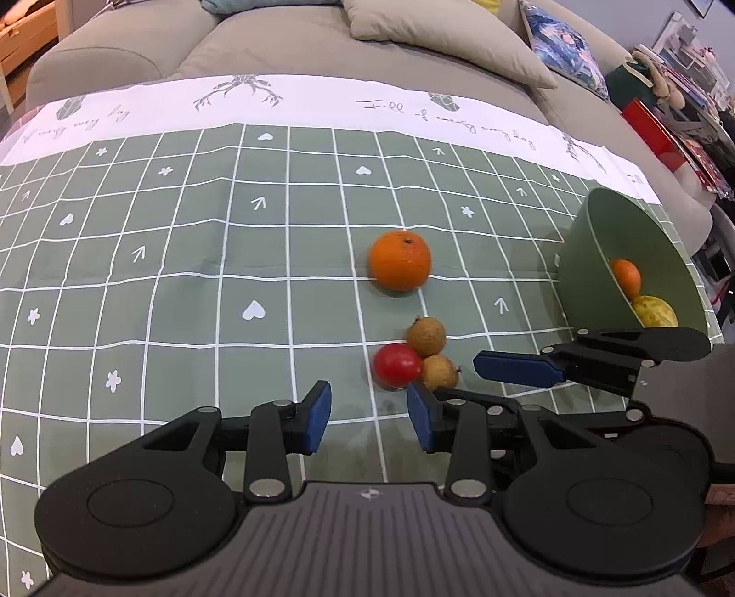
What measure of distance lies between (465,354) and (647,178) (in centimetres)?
79.7

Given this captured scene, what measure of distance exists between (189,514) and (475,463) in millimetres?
61

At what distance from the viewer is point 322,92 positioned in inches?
14.92

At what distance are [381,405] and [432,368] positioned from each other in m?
0.039

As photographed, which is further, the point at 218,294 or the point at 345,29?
the point at 345,29

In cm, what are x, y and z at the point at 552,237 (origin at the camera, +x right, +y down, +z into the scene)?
(20.1, -7.6, 33.2)

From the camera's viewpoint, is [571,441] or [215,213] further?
[215,213]

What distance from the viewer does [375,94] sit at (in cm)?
40.1

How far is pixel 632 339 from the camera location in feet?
0.499

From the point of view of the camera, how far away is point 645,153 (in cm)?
68.2

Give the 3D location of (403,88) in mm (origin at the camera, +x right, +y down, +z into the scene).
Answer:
(51, -329, 437)

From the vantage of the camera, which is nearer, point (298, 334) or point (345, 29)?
point (298, 334)

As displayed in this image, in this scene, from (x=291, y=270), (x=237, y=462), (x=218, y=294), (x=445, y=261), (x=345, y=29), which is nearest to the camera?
(x=237, y=462)

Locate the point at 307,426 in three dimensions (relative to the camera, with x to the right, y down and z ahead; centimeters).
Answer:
(-2.0, 3.8, 10.3)

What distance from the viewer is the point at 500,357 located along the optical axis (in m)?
0.186

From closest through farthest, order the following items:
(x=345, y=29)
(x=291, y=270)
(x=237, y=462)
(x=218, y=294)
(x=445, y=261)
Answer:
(x=237, y=462)
(x=218, y=294)
(x=291, y=270)
(x=445, y=261)
(x=345, y=29)

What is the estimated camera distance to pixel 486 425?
0.293 ft

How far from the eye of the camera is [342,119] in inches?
13.83

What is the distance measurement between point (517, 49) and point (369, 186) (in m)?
0.591

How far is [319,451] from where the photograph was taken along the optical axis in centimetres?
18.4

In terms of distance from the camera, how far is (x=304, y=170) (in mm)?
292

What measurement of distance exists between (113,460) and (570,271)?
0.310 m

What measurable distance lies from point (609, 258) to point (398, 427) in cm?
32.0
